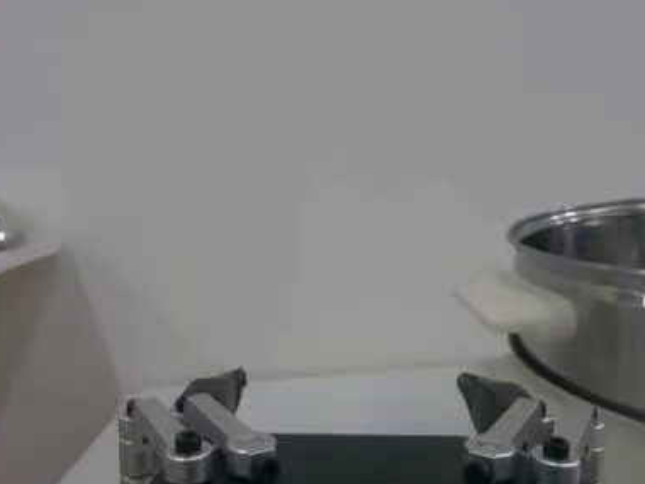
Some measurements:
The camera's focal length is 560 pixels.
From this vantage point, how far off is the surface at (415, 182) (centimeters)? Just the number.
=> 64
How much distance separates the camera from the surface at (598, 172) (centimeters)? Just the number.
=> 63
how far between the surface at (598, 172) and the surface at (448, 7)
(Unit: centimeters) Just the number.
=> 25
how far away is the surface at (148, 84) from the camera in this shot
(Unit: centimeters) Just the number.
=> 64
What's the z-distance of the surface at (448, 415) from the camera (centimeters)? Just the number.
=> 58
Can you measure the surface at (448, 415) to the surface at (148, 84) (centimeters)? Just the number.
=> 49
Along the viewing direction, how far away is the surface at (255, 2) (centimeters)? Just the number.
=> 62
